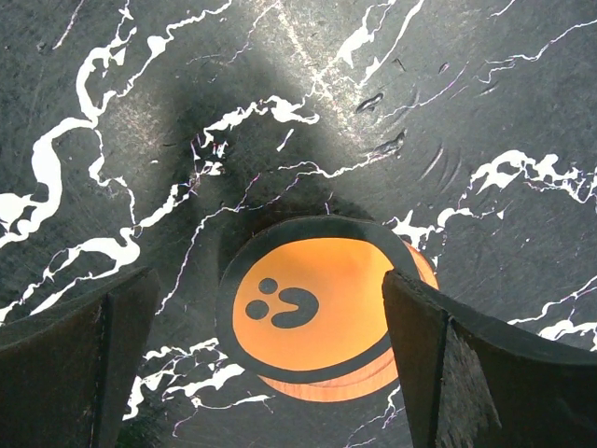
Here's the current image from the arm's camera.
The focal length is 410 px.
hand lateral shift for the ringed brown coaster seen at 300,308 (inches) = right 0.5
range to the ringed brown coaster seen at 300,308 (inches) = 5.9
